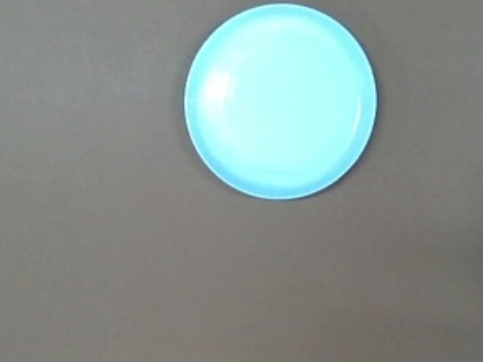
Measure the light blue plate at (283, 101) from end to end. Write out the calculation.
Actual span ≈ 18.4 cm
Opposite edges: (280, 4), (280, 198)
Apparent span = 198 - 4 = 194 px
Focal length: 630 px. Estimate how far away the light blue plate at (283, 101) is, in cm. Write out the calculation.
Depth = focal length · actual span / apparent span = 630 · 18.4 / 194 = 59.8 cm
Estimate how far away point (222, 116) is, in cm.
62.8
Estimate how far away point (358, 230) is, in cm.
64.7
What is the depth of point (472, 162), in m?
0.627
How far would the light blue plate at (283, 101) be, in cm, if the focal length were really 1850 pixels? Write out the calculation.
Depth = focal length · actual span / apparent span = 1850 · 18.4 / 194 = 175.5 cm
